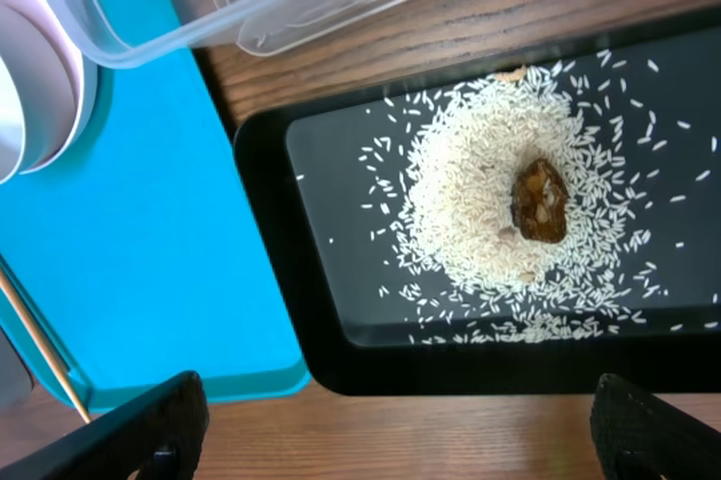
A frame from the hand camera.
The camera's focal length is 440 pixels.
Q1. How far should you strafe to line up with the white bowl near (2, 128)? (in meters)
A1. About 0.282 meters left, I think.

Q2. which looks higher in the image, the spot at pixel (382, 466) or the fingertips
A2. The fingertips are higher in the image.

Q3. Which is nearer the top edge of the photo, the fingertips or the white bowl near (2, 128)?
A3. The white bowl near (2, 128) is closer to the top edge than the fingertips.

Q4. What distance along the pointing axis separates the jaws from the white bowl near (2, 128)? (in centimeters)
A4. 23.6 centimeters in the pointing direction.

